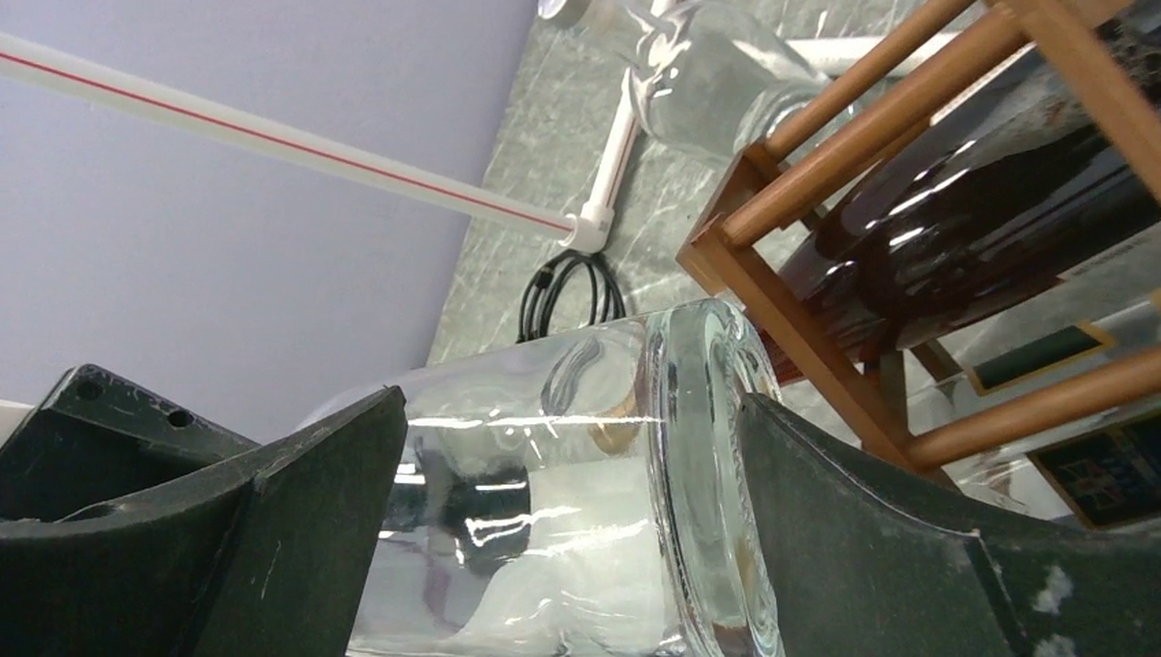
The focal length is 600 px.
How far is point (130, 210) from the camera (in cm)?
69.0
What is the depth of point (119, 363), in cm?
73.3
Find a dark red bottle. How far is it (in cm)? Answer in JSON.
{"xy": [1009, 195], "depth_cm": 19.2}
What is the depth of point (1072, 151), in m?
0.176
